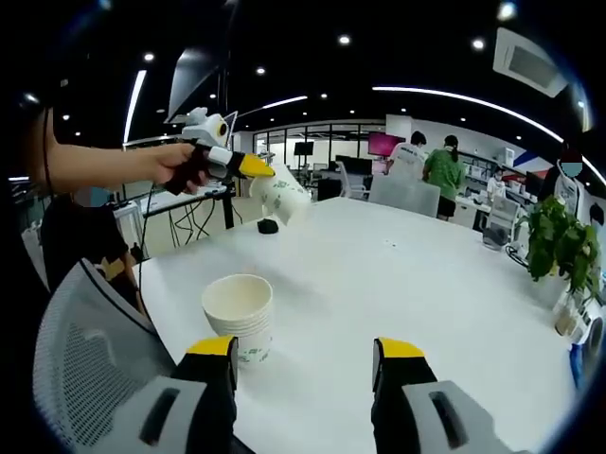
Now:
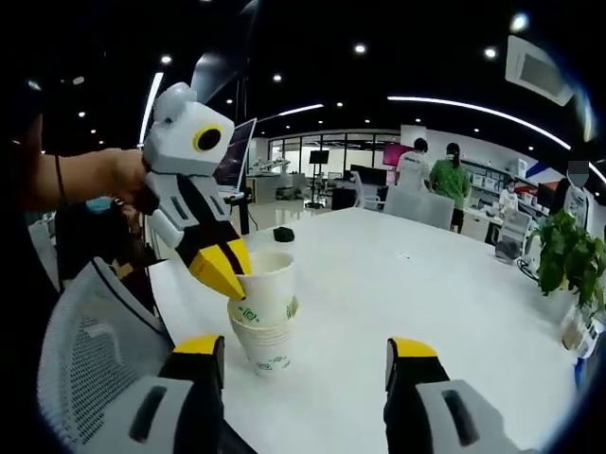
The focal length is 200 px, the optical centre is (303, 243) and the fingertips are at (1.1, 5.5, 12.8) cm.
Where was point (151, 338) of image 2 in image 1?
[140, 337]
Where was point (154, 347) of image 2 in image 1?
[145, 346]
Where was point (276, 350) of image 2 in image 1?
[250, 341]
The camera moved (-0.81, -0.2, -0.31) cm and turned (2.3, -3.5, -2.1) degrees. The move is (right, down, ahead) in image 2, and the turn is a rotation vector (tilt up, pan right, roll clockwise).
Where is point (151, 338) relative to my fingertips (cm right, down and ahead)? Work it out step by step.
Same point in image 1: (140, 337)
Lens distortion: too large to triangulate
Depth by eye ~ 20.0 cm
Right of the camera ~ -21.8 cm
Down from the camera ~ 13.5 cm
Offset = (right, down, depth) - fingertips = (-21.8, 13.5, 20.0) - (1.1, 5.5, 12.8) = (-22.9, 8.0, 7.2) cm
If I closed now, would that point be between the fingertips? no
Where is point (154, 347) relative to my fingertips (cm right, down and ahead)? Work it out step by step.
Same point in image 1: (145, 346)
Lens distortion: too large to triangulate
Depth by eye ~ 19.4 cm
Right of the camera ~ -20.8 cm
Down from the camera ~ 14.6 cm
Offset = (right, down, depth) - fingertips = (-20.8, 14.6, 19.4) - (1.1, 5.5, 12.8) = (-21.9, 9.1, 6.6) cm
If I closed now, would that point be between the fingertips? no
